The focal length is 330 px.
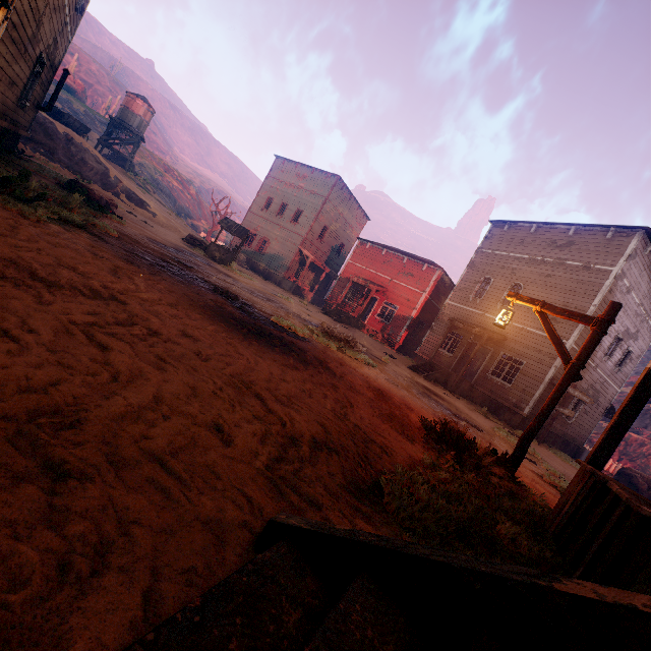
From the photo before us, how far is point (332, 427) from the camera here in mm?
3504

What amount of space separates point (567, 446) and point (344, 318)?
1576 centimetres

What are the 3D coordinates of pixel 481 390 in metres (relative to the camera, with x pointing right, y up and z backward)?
(8.58, -3.55, -17.89)

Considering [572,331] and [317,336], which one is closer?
[317,336]

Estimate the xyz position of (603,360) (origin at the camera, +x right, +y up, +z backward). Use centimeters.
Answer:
(1504, -190, -1759)

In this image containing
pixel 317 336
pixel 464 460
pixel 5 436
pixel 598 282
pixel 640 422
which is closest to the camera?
pixel 5 436

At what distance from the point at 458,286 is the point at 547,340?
6.97 m

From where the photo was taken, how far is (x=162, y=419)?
2.05 meters

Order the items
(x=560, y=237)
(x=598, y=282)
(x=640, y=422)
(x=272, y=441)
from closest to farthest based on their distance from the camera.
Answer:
(x=272, y=441) → (x=598, y=282) → (x=560, y=237) → (x=640, y=422)

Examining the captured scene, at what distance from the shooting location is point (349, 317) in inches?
963

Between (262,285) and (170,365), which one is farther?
(262,285)

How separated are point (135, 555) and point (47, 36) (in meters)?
14.5

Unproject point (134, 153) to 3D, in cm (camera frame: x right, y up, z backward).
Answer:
(-1813, 1639, -3094)

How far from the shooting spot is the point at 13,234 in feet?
12.9

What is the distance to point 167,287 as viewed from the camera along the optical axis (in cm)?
559

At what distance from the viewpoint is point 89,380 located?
2025mm

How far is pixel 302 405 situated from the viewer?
370 cm

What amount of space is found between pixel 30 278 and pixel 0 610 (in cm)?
309

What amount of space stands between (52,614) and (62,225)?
6.64 metres

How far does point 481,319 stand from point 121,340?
20.3 m

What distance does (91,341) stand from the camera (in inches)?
99.6

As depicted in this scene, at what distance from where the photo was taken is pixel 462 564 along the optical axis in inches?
46.0

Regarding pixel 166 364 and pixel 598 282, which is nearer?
pixel 166 364
